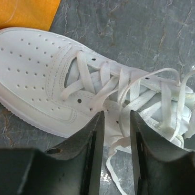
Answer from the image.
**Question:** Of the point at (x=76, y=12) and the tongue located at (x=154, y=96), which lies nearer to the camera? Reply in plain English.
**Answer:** The closer one is the tongue located at (x=154, y=96).

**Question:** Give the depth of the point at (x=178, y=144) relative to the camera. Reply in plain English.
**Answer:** It's 5.7 in away.

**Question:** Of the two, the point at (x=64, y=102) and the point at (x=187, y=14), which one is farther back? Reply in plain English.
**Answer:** My answer is the point at (x=187, y=14).

